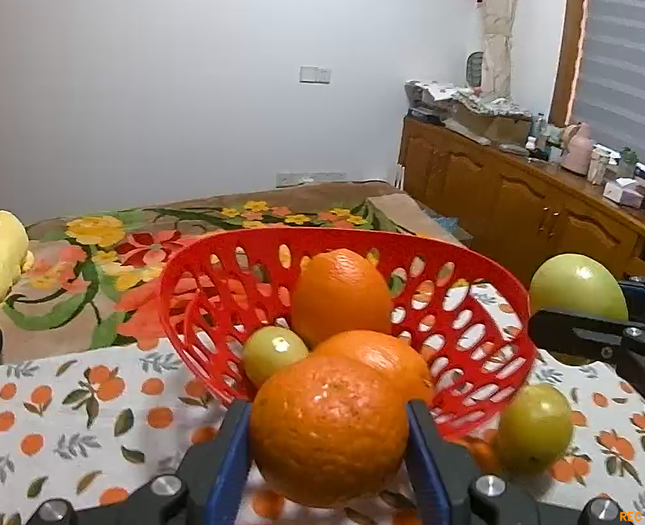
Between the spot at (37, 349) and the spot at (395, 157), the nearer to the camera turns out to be the spot at (37, 349).
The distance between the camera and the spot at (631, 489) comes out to 0.7 feet.
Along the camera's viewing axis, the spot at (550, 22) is 5.2 feet out.
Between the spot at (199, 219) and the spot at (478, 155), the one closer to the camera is the spot at (199, 219).
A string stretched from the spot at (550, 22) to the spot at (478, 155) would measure 3.1 feet.
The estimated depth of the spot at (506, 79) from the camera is 6.2 feet.
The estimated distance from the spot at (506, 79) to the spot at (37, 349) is 7.7 feet.
